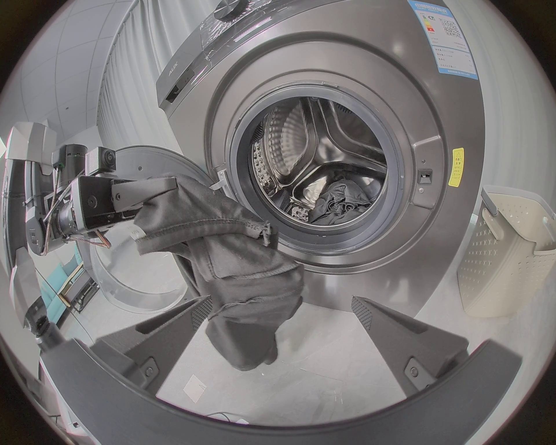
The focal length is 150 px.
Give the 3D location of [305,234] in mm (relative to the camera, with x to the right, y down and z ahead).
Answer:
(70, 32, 389)

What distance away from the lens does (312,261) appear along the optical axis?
378 mm

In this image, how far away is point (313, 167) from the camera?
52.8 cm

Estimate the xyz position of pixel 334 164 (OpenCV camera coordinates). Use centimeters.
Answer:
(19.3, -20.1, 48.3)

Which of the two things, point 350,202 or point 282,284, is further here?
point 350,202

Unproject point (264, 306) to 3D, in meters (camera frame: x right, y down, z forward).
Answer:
(-0.018, 0.108, 0.177)

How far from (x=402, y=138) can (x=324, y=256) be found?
0.922ft

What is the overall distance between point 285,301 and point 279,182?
53.9 cm

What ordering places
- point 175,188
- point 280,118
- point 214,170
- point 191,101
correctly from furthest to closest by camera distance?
1. point 280,118
2. point 214,170
3. point 191,101
4. point 175,188

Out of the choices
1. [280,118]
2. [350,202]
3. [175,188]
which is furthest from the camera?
[280,118]

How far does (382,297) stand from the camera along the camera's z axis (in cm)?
33.1

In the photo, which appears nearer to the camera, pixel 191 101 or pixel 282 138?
pixel 191 101

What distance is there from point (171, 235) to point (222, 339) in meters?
0.189

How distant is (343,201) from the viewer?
43.0 centimetres

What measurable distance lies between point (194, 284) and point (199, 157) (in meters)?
0.301

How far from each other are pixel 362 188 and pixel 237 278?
0.524 meters

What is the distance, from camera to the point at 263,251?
0.154 meters

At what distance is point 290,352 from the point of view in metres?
0.409

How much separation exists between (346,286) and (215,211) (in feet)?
1.249

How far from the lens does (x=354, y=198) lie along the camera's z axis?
391 millimetres

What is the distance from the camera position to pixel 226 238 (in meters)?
0.144

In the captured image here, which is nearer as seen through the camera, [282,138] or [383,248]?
[383,248]

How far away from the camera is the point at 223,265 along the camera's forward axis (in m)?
0.138
